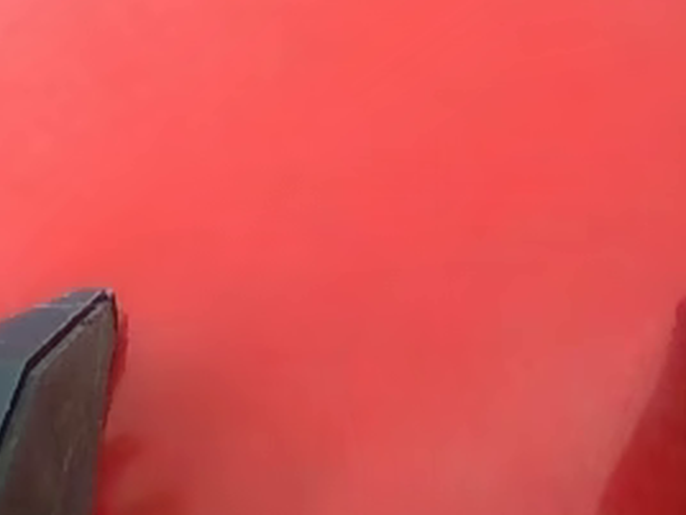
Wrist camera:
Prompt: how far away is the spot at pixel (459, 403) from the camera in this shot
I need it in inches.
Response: Roughly 4.8 in.

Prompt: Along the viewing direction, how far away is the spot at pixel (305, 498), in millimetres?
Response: Roughly 117 mm.

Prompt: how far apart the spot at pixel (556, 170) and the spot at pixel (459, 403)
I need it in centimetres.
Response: Roughly 3.3 cm.

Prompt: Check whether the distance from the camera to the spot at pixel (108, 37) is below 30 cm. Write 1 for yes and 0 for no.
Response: 1

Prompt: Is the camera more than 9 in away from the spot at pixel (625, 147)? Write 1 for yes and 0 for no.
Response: 0

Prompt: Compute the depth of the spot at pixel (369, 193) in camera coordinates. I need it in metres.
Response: Roughly 0.130 m.

